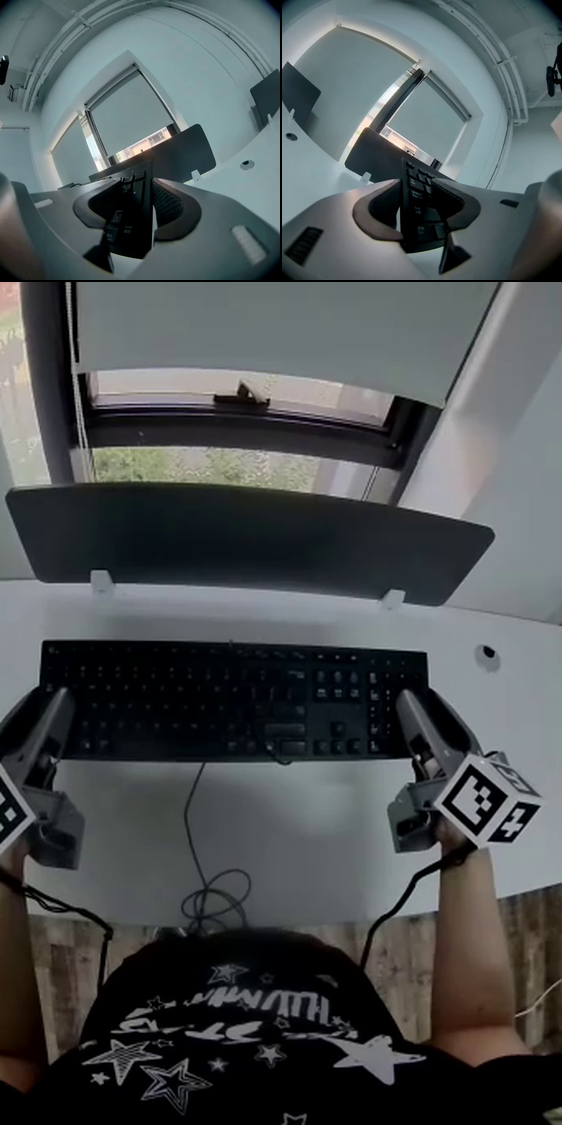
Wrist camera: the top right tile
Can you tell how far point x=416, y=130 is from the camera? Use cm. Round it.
about 69cm
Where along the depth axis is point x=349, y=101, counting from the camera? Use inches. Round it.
about 16in
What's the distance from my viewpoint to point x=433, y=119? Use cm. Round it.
about 74cm
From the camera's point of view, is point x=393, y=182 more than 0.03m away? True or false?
true
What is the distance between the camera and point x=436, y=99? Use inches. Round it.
about 29in
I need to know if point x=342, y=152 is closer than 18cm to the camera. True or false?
false
